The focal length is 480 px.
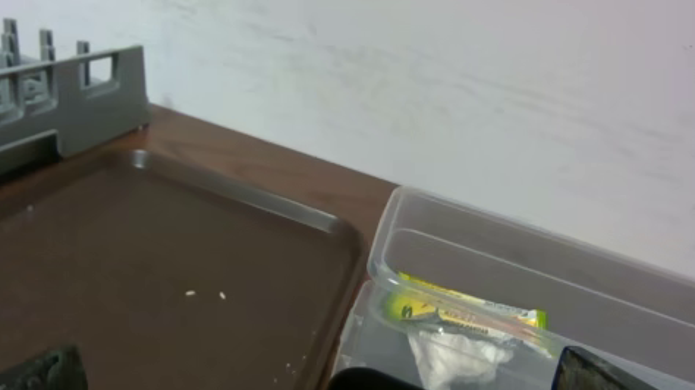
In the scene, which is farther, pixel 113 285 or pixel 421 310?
pixel 113 285

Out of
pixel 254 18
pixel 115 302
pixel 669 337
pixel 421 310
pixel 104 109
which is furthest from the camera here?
pixel 254 18

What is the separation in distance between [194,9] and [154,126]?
0.158m

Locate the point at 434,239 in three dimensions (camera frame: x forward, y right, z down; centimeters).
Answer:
(36.9, 6.6, 3.4)

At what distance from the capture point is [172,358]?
29.1 cm

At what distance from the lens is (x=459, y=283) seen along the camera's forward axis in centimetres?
37.7

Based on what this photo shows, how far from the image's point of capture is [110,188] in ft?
1.455

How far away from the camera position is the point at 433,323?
0.926 feet

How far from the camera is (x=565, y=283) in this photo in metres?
0.358

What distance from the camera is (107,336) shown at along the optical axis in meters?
0.293

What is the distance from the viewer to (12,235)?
1.155 ft

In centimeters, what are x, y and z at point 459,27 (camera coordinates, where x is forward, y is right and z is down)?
(54.2, 12.3, -18.5)

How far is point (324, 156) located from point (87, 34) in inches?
14.84

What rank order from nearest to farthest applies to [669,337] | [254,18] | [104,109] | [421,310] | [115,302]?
[421,310]
[115,302]
[669,337]
[104,109]
[254,18]

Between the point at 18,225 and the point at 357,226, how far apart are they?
1.008ft

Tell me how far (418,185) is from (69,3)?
21.13 inches

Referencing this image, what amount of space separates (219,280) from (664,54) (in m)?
0.491

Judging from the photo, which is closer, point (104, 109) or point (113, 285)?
point (113, 285)

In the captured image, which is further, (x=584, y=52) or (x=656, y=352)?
(x=584, y=52)

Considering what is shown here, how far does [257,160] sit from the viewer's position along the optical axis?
0.582m

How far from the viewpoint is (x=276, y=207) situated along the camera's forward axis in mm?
477

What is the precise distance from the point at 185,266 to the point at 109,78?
27.0 cm

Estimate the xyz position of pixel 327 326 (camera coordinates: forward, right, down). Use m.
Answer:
(0.350, -0.015, 0.098)
